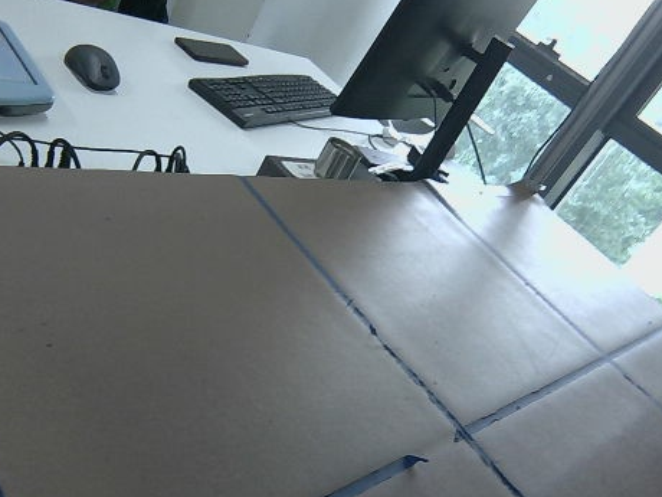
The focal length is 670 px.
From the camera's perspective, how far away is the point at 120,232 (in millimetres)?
609

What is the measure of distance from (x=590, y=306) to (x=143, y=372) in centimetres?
80.8

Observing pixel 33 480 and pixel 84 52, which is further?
pixel 84 52

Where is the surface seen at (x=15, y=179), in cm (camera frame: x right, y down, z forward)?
(-28.0, -6.1, 59.3)

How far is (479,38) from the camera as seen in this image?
1233 millimetres

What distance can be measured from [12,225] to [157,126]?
1.734 ft

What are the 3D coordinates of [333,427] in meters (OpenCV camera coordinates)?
(0.002, 0.145, 0.539)

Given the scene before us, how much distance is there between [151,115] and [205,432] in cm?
71.0

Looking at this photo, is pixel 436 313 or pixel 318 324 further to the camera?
pixel 436 313

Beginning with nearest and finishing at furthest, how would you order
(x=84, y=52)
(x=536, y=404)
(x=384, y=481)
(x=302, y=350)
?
(x=384, y=481), (x=302, y=350), (x=536, y=404), (x=84, y=52)

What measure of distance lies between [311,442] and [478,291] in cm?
45.0

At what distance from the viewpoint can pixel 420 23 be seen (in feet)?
3.449

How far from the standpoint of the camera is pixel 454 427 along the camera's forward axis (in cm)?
62.2

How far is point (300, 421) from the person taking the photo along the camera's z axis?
1.726 ft

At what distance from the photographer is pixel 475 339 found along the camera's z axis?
0.787 meters

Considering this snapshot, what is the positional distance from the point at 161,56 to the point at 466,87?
1.878 ft

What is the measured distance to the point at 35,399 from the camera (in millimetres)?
421

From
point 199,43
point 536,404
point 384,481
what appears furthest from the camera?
point 199,43

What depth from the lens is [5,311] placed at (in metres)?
0.467

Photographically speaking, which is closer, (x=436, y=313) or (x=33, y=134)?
(x=436, y=313)

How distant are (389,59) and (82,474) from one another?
2.703ft

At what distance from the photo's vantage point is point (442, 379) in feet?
2.225

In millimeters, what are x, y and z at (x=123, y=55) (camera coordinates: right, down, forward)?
(-367, -340, 1191)
